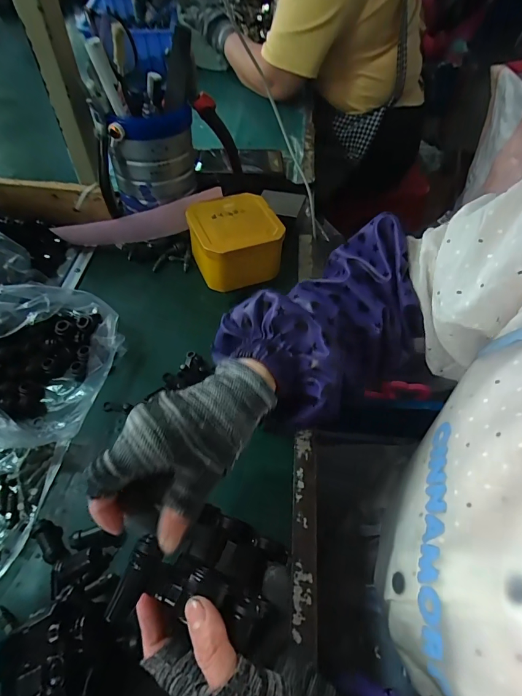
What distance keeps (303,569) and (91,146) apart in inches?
19.41

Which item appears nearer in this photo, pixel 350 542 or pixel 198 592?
pixel 198 592

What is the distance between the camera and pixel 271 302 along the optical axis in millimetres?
279

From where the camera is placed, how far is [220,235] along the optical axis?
0.45m

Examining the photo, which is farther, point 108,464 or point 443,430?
point 443,430

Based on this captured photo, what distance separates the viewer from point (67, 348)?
401 millimetres

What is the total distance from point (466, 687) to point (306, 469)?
0.18 meters

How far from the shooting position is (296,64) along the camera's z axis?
0.80 m

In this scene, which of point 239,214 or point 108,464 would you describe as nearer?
point 108,464

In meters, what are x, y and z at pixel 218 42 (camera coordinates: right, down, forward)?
(-0.099, -0.719, 0.922)

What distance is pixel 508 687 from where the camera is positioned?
0.17 m

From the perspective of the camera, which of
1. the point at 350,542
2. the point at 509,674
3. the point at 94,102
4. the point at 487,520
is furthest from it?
the point at 94,102

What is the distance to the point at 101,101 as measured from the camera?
406mm

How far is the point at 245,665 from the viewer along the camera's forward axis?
0.19 metres

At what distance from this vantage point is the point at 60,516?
319mm

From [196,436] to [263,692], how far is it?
0.409 feet

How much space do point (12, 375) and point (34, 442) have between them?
0.09m

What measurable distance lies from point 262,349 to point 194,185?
328 mm

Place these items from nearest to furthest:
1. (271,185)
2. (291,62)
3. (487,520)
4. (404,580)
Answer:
(487,520)
(404,580)
(271,185)
(291,62)

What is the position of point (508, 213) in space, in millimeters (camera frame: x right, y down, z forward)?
(156, -85, 248)

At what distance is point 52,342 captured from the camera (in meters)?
0.40

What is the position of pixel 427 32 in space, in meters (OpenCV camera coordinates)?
(0.519, -0.986, 1.227)

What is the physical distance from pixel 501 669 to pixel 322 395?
157 mm
